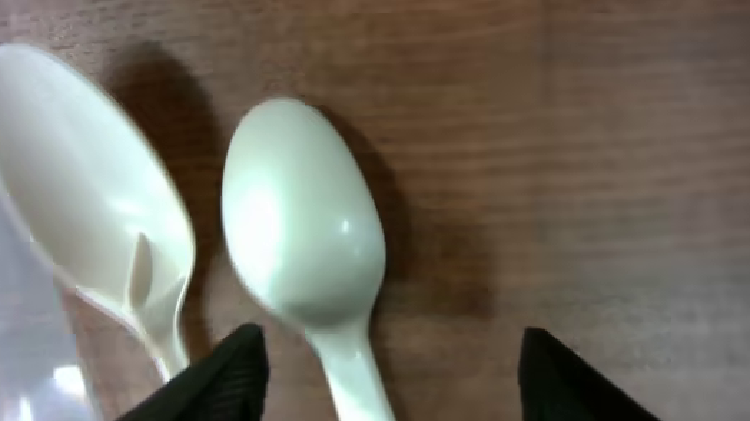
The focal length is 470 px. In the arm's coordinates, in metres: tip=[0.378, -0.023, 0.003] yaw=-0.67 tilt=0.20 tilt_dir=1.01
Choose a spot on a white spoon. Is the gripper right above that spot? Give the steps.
White spoon: at (86, 191)
Going straight down, the gripper lands at: (393, 310)
Gap right in the image ≈ -0.065 m
Gap up in the image ≈ 0.030 m
Image right, in the arm's axes = (cos(yaw), sin(yaw)) = (cos(-0.67), sin(-0.67)) = (0.784, -0.621)
Image up, in the arm's axes = (-sin(yaw), cos(yaw)) = (0.621, 0.784)
Move = gap right * image right + gap up * image up = -0.065 * (0.784, -0.621) + 0.030 * (0.621, 0.784) = (-0.032, 0.064) m
Goal = tip + move = (0.378, -0.023) + (-0.032, 0.064) = (0.346, 0.041) m
Length of the move = sqrt((-0.032)^2 + 0.064^2) = 0.072 m
Lined up (within 0.02 m)? 0.072 >= 0.02, so no
